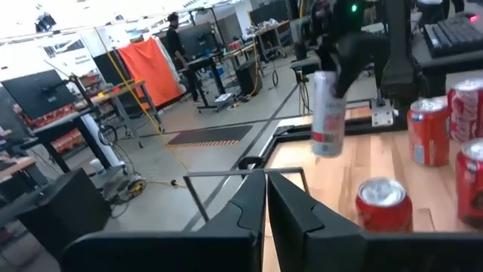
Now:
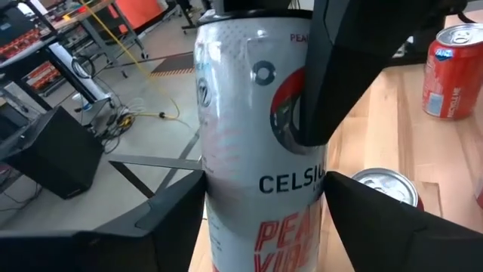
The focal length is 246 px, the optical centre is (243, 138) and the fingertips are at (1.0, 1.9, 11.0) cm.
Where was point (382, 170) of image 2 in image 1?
[379, 179]
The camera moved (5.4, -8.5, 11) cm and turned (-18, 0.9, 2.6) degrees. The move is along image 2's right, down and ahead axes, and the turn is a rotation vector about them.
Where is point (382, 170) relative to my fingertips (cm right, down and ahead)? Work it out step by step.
In image 1: (379, 179)
Lens distortion: small
Corrected for the turn = (379, 179) rotated by (18, -0.9, -2.6) degrees = (374, 95)
Shift in y = 95 - 170 = -75 px
Pixels from centre = 95 - 138 = -43 px
Depth = (focal length · move down - pixels from centre · move ahead) / shift = (246 · (-8.5) - (-43) · 11) / (-75) = (-2091 - (-473)) / (-75) = -1618 / (-75) = 21.6 cm
Right of the camera = (x - centre x) · depth / focal length = (382 - 243) · 21.6 / 246 = 12.2 cm
Down from the camera = (y - centre y) · depth / focal length = (170 - 138) · 21.6 / 246 = 2.8 cm
From the fingertips = (right, down, depth) - fingertips = (12.2, 2.8, 21.6) - (1.0, 1.9, 11.0) = (11.2, 0.9, 10.6) cm
Between the fingers? no
